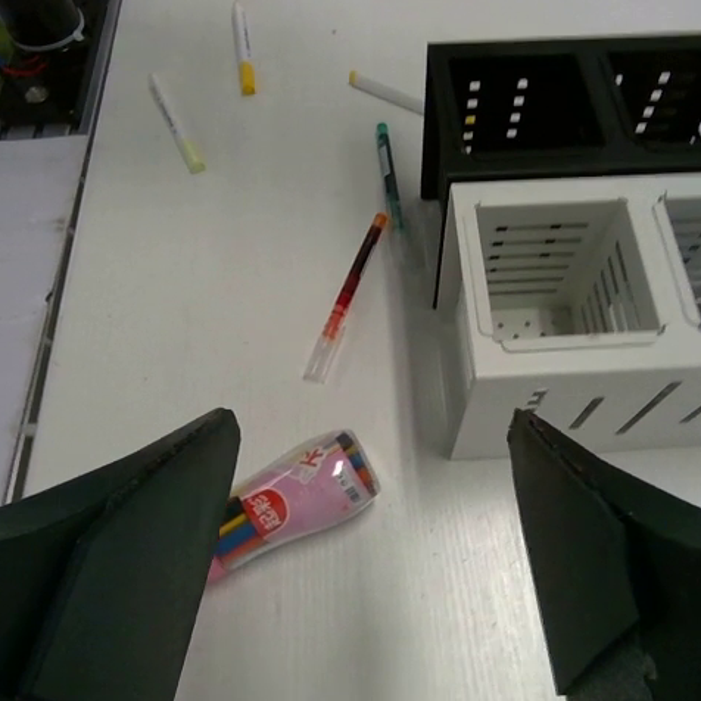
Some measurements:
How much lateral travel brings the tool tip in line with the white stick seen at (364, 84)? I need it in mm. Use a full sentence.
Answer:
The side-to-side move that centers the gripper on the white stick seen at (364, 84) is 25 mm to the left.
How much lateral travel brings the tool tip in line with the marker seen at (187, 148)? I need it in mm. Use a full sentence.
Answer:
The side-to-side move that centers the gripper on the marker seen at (187, 148) is 167 mm to the left.
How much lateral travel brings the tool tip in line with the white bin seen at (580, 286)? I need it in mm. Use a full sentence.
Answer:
The side-to-side move that centers the gripper on the white bin seen at (580, 286) is 117 mm to the right.
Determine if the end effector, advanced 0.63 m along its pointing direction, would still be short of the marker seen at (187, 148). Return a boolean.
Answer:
False
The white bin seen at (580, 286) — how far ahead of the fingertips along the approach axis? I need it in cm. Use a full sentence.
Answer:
Moving straight along its axis, the tool tip reaches the level of the white bin seen at (580, 286) after 18 cm.
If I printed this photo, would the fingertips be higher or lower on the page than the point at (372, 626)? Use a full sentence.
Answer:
The fingertips are higher in the photo.
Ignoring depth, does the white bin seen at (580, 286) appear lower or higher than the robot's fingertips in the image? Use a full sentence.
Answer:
In the image, the white bin seen at (580, 286) appears higher than the robot's fingertips.
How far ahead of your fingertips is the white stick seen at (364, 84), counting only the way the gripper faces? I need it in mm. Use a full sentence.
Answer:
Along the gripper's pointing direction, the white stick seen at (364, 84) lies ahead of the fingertips by 428 mm.
